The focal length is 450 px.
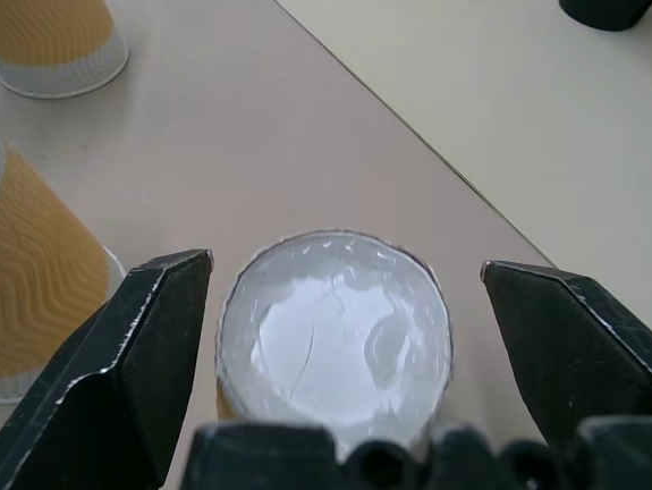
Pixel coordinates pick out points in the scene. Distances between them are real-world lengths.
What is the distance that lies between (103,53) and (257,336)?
22.4 cm

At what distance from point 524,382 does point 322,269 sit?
49 mm

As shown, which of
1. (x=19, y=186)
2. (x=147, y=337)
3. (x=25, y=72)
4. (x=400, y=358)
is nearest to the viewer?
(x=147, y=337)

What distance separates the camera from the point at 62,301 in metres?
0.147

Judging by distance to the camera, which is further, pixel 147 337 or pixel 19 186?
pixel 19 186

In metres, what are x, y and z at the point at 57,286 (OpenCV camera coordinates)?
(-0.088, 0.013, 0.143)

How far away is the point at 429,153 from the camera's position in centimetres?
25.5

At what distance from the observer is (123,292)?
7.0 centimetres

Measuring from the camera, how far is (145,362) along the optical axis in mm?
63

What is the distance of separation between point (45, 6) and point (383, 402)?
23.5 centimetres

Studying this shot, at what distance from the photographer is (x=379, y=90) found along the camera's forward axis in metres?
0.284

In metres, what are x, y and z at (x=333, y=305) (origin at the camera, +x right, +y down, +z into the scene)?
(0.002, 0.013, 0.099)

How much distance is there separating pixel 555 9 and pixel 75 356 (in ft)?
1.399

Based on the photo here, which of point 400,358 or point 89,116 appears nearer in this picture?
point 400,358

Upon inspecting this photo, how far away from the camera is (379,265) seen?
106 millimetres

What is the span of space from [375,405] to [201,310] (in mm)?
42

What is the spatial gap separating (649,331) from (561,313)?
0.040ft

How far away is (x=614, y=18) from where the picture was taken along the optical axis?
0.331 meters

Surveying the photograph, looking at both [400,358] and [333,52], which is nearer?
[400,358]

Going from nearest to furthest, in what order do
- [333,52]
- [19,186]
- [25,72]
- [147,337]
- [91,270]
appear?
1. [147,337]
2. [19,186]
3. [91,270]
4. [25,72]
5. [333,52]

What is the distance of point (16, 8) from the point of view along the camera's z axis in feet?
0.653

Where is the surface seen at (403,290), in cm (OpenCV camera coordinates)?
(1.8, 1.0, 10.3)

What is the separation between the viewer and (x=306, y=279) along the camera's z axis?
0.340 ft
